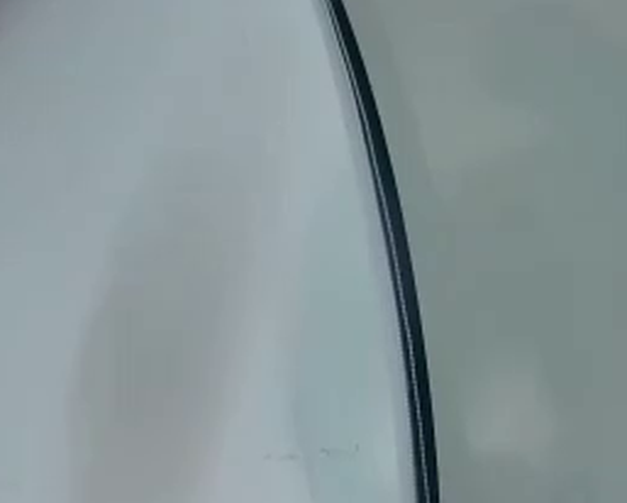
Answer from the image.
The estimated depth of the spot at (x=557, y=191) from the camera is 20.7 in.
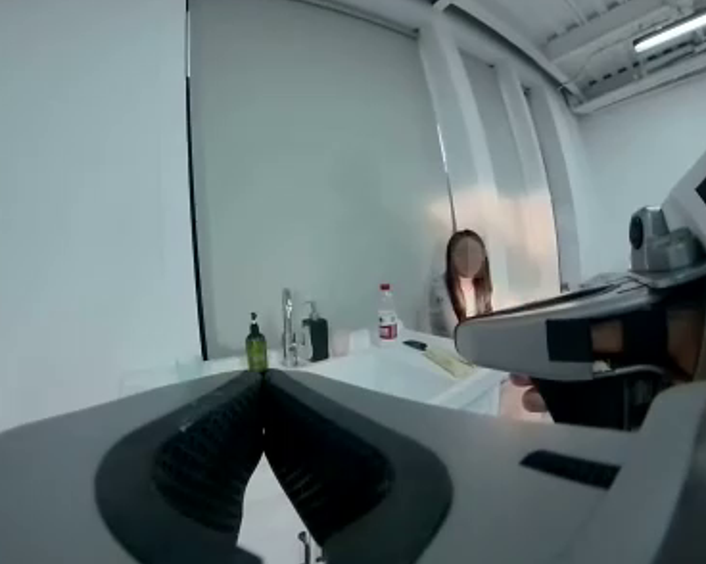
The estimated depth of the spot at (x=252, y=23) from the camera is 41.7 in.
